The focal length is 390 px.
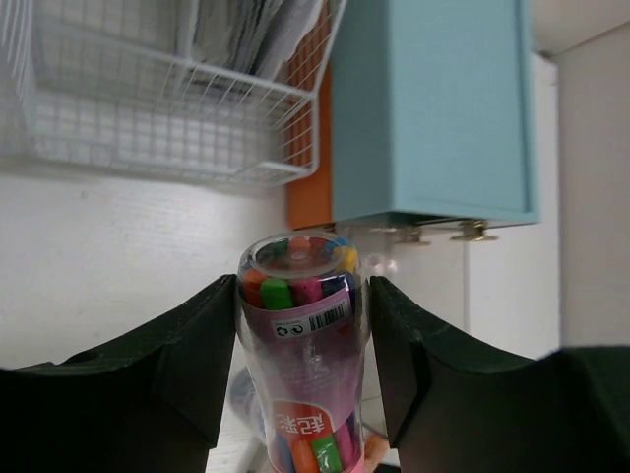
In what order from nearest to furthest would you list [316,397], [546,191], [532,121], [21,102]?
[316,397] < [21,102] < [532,121] < [546,191]

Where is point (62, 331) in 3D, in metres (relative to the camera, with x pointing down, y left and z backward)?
(0.063, 0.180, -0.269)

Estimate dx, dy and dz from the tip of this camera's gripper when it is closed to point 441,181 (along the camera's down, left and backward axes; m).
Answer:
(-0.057, -0.090, -0.113)

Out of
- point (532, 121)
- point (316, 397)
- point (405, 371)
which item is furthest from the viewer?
point (532, 121)

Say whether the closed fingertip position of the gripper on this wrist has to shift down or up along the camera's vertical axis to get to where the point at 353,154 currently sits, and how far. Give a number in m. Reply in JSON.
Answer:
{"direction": "up", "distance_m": 0.077}

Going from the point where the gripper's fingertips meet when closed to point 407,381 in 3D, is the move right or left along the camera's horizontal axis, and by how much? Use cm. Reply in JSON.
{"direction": "right", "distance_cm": 2.7}

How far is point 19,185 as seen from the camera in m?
0.262

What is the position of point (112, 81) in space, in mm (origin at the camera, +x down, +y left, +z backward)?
(-124, 158, -294)

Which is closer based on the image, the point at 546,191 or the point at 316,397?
the point at 316,397

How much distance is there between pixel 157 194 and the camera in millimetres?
306

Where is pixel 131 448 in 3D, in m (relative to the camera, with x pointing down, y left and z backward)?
(0.037, 0.033, -0.068)

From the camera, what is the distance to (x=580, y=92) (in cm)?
61.3

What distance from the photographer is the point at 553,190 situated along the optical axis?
1.997 feet

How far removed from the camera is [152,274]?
301mm

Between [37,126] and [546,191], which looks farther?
[546,191]

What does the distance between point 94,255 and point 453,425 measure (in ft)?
0.950

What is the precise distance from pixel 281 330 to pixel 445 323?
0.053 meters

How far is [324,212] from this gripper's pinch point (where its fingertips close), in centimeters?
15.8

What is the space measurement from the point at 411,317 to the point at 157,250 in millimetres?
256

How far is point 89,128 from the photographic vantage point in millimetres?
284

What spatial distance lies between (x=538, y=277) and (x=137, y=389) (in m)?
0.621

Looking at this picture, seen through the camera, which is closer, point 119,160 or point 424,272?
point 119,160

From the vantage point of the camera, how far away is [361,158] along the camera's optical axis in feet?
0.856

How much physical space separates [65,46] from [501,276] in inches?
21.10

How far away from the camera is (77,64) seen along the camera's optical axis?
0.926ft

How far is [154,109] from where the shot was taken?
1.010ft

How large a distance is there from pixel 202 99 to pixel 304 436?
0.280 meters
